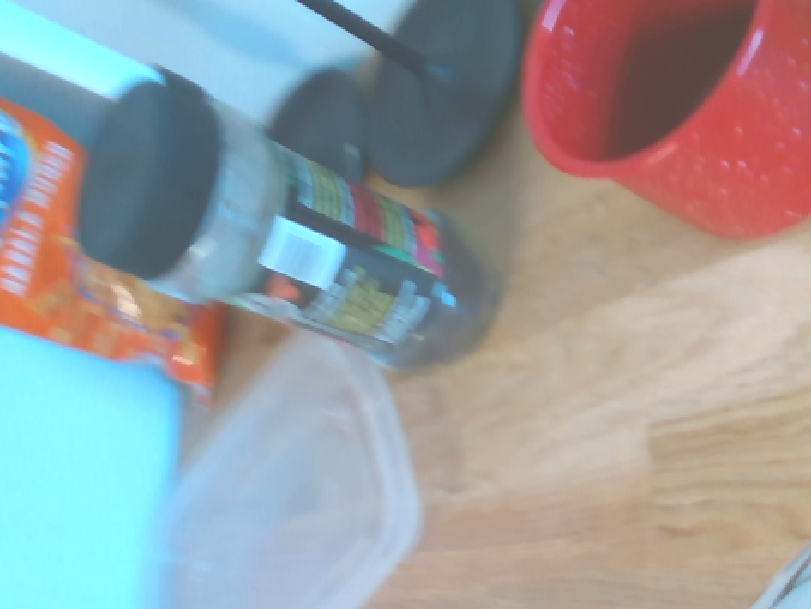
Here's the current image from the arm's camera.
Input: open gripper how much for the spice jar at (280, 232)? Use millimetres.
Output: 61 millimetres
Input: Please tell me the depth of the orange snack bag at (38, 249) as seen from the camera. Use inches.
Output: 23.2 inches
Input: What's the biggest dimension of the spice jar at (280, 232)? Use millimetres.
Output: 171 millimetres
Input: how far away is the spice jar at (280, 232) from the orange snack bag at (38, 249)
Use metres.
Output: 0.273 metres
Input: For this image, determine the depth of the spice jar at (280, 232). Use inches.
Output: 14.9 inches
